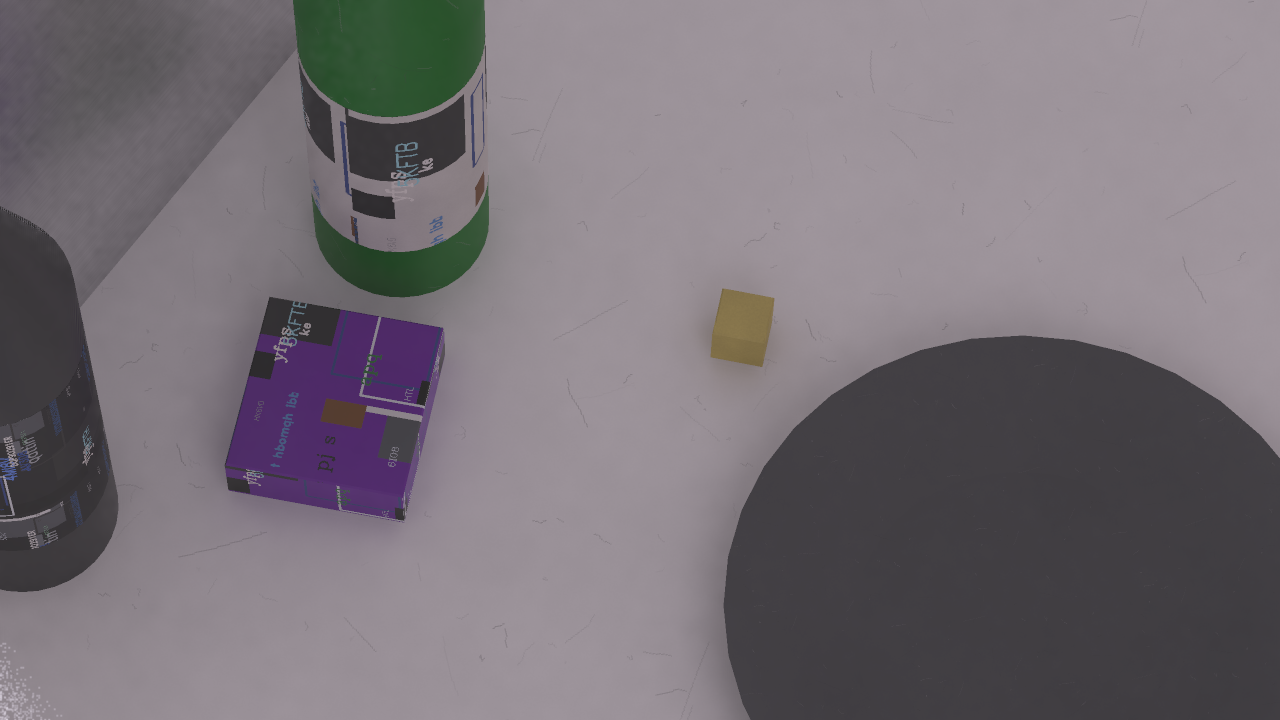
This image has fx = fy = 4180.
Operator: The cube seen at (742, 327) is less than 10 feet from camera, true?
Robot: yes
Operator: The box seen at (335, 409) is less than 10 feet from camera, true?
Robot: yes
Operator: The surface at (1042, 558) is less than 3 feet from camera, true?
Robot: no
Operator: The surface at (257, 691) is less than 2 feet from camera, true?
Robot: no
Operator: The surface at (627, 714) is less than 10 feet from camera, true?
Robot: yes
